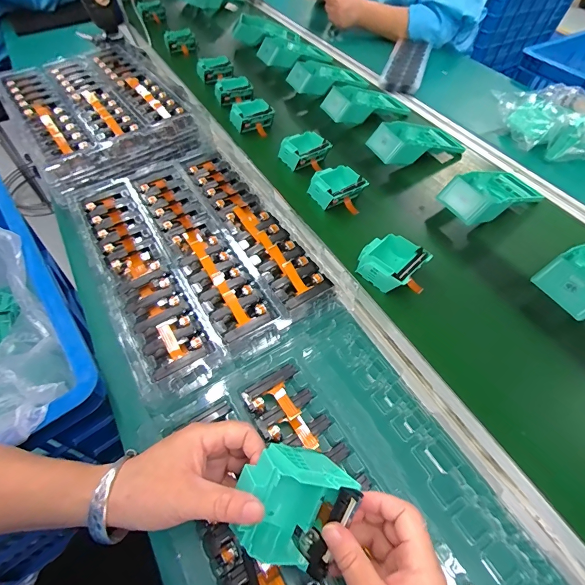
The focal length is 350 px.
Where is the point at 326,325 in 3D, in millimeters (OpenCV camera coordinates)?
(42, 41, 434)

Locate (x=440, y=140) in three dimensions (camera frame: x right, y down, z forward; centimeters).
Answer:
(29.7, -30.6, 70.1)

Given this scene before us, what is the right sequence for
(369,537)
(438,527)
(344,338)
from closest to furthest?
(369,537)
(438,527)
(344,338)

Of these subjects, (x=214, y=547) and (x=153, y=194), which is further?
(x=153, y=194)

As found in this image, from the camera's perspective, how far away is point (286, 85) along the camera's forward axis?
856 mm

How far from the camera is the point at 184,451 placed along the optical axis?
0.258 meters

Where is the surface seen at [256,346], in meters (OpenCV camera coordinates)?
(-0.041, 0.063, 0.403)

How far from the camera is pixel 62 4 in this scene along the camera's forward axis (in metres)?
1.094

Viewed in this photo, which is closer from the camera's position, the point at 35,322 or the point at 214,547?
the point at 214,547

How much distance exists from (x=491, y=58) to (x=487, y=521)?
2.266m

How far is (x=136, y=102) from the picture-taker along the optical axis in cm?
62.5

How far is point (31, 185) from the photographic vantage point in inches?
67.03

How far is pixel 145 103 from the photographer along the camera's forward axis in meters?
0.620

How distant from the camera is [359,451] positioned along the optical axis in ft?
1.140

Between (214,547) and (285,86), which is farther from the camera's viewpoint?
(285,86)

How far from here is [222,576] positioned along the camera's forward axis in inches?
11.51

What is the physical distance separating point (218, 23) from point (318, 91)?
642 millimetres

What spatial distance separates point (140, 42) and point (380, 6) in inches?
27.00

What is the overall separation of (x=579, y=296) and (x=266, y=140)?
613mm

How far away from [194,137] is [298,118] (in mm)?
322

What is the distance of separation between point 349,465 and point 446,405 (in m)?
0.134

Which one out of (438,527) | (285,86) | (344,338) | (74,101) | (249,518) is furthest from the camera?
(285,86)

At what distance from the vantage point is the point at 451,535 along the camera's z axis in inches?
12.96
